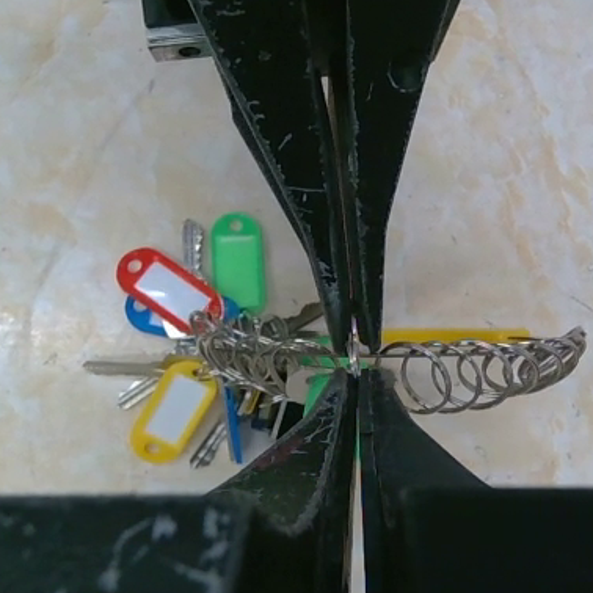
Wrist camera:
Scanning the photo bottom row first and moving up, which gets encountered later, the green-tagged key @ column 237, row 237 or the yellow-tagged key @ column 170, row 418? The green-tagged key.
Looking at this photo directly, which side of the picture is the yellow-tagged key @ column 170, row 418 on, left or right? Left.
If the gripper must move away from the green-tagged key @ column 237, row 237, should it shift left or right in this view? Right.
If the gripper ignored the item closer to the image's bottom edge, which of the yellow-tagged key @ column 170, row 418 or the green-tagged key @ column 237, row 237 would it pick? The green-tagged key.
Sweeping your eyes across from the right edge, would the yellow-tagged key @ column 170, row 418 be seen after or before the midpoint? After.
